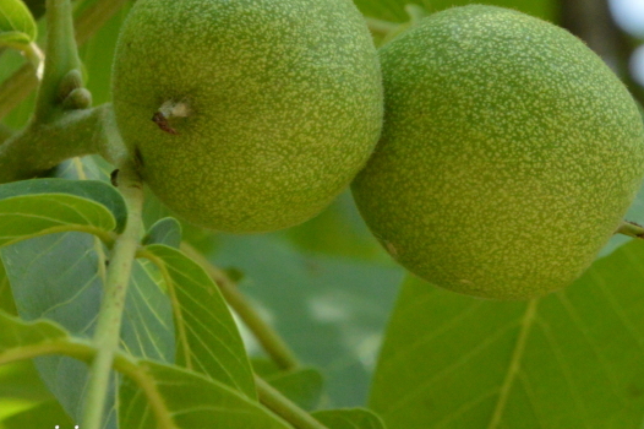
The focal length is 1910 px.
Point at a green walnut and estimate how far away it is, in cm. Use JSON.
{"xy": [500, 153], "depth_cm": 29.4}
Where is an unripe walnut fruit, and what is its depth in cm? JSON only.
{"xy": [245, 87], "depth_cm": 28.2}
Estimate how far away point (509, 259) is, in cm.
29.4
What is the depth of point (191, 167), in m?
0.282
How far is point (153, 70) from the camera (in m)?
0.281
